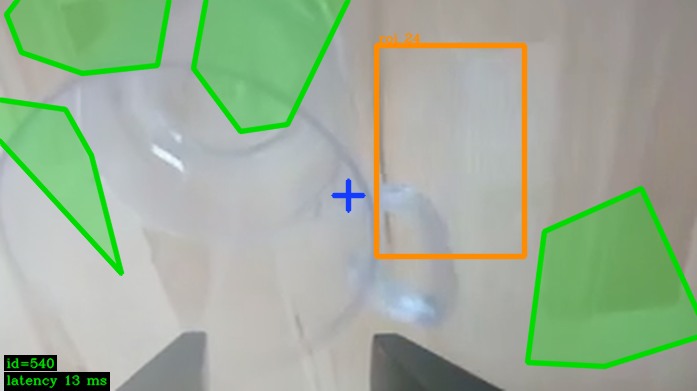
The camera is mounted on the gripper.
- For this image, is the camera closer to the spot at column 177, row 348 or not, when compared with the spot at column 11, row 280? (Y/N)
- Y
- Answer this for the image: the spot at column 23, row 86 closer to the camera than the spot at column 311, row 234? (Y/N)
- Y
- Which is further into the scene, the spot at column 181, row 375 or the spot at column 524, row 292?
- The spot at column 524, row 292
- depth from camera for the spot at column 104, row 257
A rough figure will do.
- Around 23 centimetres
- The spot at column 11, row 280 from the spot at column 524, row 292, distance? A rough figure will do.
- Around 19 centimetres
